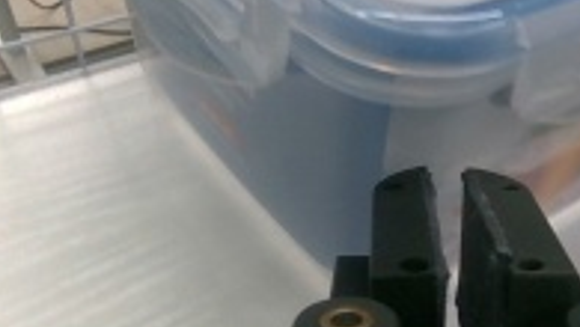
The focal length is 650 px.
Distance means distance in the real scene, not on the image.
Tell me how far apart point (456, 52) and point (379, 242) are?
36mm

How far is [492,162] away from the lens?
0.126 metres

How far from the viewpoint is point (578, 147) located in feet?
0.477

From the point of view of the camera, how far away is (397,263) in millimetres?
84

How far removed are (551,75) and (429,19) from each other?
28mm

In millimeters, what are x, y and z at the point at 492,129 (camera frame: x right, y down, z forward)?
(38, -7, 117)

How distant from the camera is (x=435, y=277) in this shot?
0.080 m

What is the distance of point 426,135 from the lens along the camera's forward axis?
109 millimetres

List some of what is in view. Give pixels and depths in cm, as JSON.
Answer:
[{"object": "box", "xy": [486, 19], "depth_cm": 10.5}]

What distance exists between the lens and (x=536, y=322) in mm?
77

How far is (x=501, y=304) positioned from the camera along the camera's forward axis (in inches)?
3.12

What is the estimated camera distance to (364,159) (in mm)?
120

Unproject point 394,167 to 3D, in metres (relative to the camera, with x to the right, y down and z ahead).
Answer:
(0.018, 0.001, 0.113)

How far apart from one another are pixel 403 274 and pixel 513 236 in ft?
0.058
